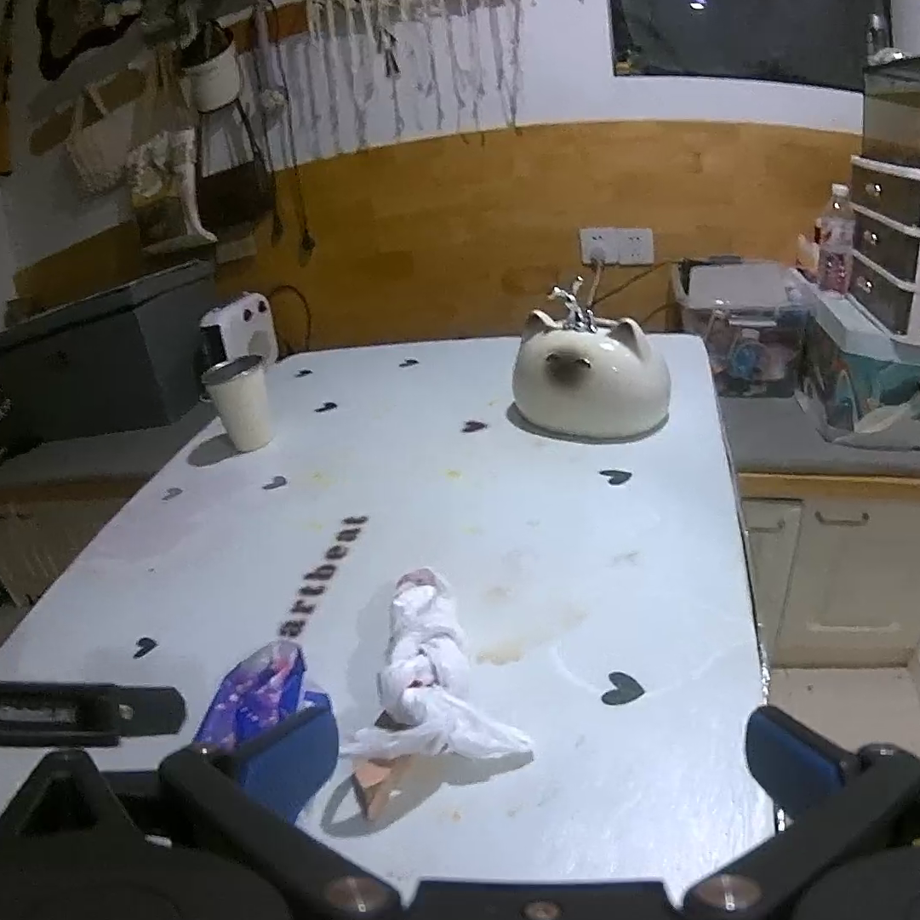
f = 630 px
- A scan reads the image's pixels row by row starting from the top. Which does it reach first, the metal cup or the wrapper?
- the metal cup
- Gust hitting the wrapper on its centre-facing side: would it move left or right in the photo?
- left
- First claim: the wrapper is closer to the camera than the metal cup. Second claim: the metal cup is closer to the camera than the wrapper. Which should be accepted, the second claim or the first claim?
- the first claim
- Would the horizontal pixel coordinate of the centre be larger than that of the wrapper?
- yes
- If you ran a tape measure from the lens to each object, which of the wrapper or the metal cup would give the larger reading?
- the metal cup
